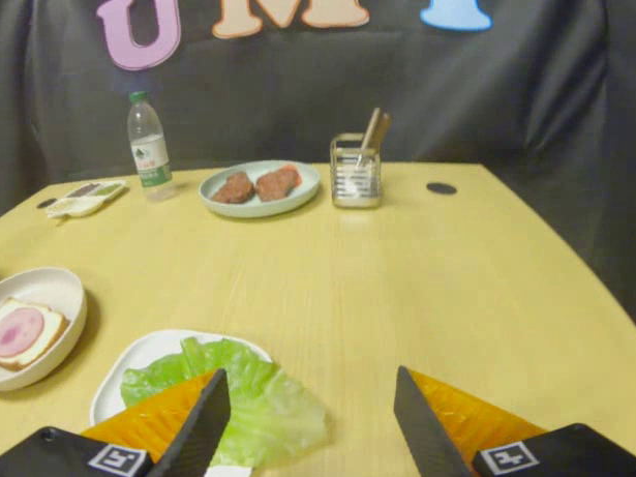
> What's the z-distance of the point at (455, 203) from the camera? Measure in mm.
Roughly 535 mm from the viewpoint.
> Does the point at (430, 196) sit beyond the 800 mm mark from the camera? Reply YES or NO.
NO
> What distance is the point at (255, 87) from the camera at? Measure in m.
Its depth is about 0.784 m.
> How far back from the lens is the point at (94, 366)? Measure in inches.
Close to 10.5 in.
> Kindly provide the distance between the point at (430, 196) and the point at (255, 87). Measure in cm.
About 55.3 cm.
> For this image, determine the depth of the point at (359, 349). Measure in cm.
29.4 cm or so.
